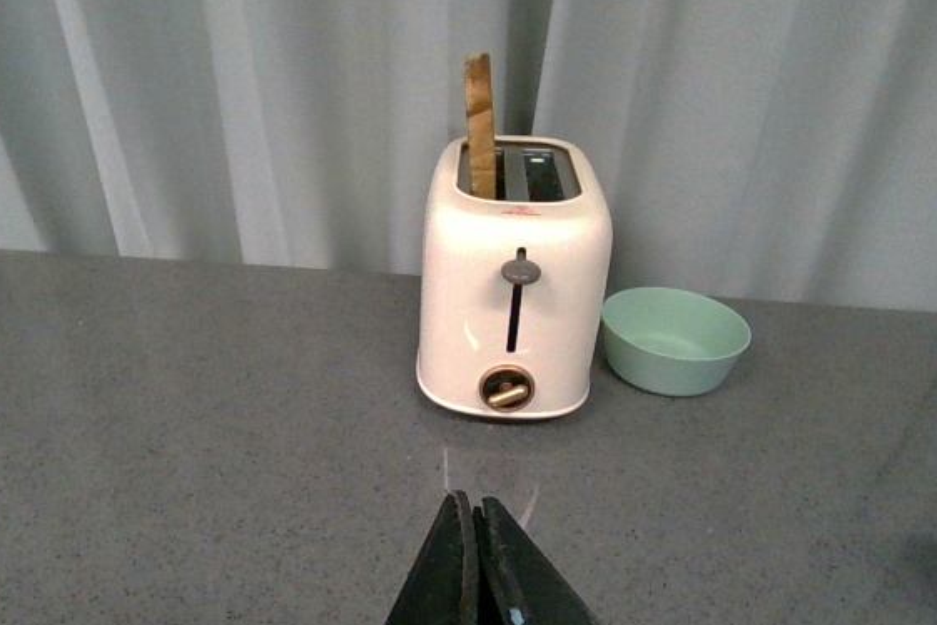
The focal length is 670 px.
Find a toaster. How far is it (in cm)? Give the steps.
Position in the image: (513, 261)
Endpoints: (423, 271), (605, 284)
Size in the image = √((605 - 423)² + (284 - 271)²) = 182 px
Physical size ≈ 12.3 cm
Depth = focal length × physical size / size in the image = 670 × 12.3 / 182 = 45.3 cm
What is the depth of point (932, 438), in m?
0.505
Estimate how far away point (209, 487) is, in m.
0.453
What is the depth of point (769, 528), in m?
0.426
